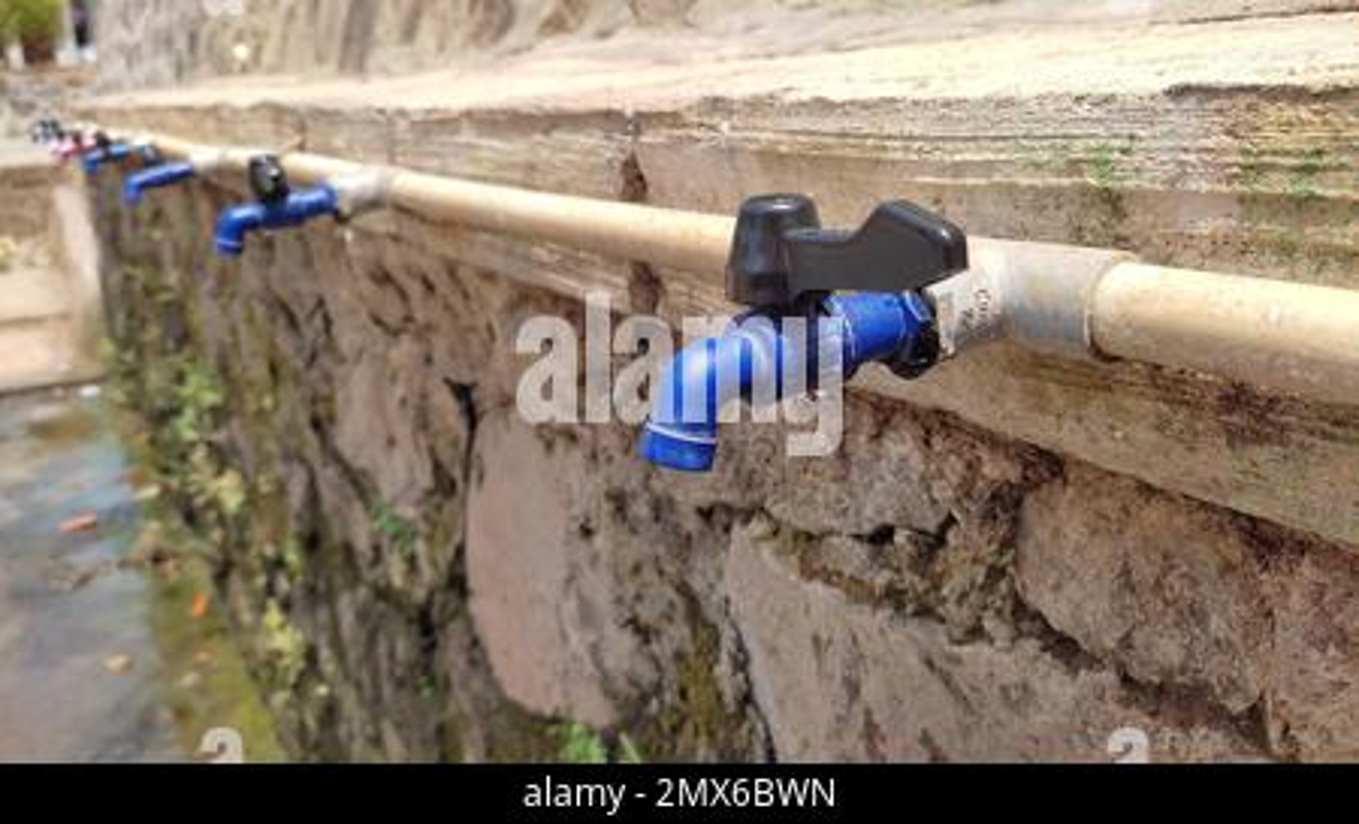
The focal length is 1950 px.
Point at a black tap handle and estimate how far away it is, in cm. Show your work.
Position in the image: (838, 255)
Endpoints: (732, 258), (964, 245)
Size in pixels = √((964 − 732)² + (258 − 245)²) = 232 px
True size ≈ 6.1 cm
Depth = focal length × true size / size in pixels = 1950 × 6.1 / 232 = 51.3 cm
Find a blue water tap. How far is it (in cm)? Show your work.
Position in the image: (816, 300)
Endpoints: (641, 439), (946, 221)
Size in pixels = √((946 − 641)² + (439 − 221)²) = 375 px
True size ≈ 9.7 cm
Depth = focal length × true size / size in pixels = 1950 × 9.7 / 375 = 50.4 cm
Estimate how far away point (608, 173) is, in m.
0.743
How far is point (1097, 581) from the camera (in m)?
0.580
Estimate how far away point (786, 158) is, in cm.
62.8
